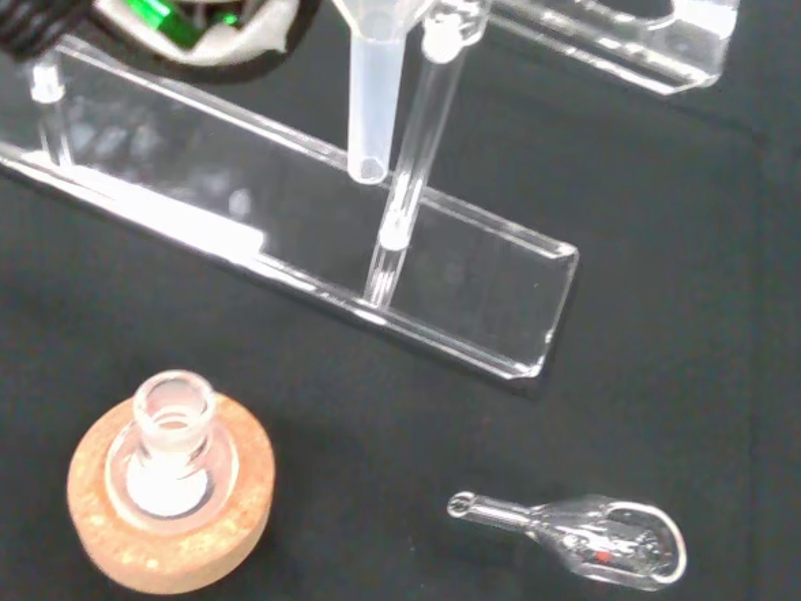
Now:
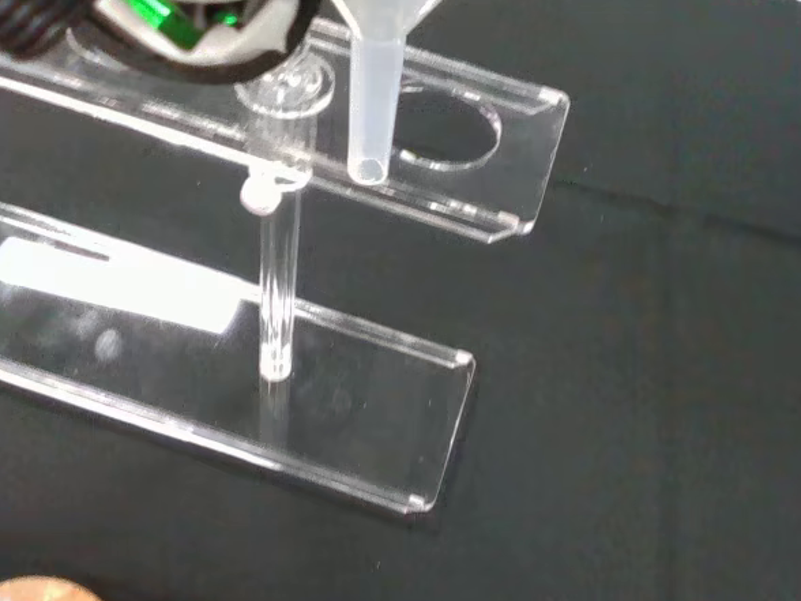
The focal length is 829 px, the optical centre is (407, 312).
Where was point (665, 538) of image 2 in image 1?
[748, 427]
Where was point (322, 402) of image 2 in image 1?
[434, 274]
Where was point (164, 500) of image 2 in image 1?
[293, 341]
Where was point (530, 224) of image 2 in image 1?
[714, 77]
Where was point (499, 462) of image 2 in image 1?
[596, 345]
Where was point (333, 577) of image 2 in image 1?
[444, 424]
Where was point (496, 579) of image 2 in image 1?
[592, 444]
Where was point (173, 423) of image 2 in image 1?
[299, 276]
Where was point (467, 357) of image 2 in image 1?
[571, 249]
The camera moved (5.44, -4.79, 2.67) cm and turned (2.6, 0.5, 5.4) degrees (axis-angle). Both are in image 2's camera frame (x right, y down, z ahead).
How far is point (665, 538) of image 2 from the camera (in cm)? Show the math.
In image 1: (748, 427)
Lens distortion: small
With the camera's turn undone = (748, 427) rotated by (-2.6, -0.5, -5.4) degrees = (753, 433)
Disparity in y = 433 − 538 = -105 px
Pixels from centre = 433 − 312 = 121 px
Depth = (focal length × move down − pixels from centre × move ahead) ÷ disparity = (829 × (-4.79) − 121 × 2.67) ÷ (-105) = (-3970.91 − 323.07) ÷ (-105) = -4293.98 ÷ (-105) = 40.9 cm
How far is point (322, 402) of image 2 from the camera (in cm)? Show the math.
In image 1: (434, 274)
Lens distortion: small
With the camera's turn undone = (434, 274) rotated by (-2.6, -0.5, -5.4) degrees = (425, 310)
Disparity in x = 425 − 322 = 103 px
Pixels from centre = 425 − 407 = 18 px
Depth = (focal length × move right − pixels from centre × move ahead) ÷ disparity = (829 × 5.44 − 18 × 2.67) ÷ 103 = (4509.76 − 48.06) ÷ 103 = 4461.7 ÷ 103 = 43.3 cm
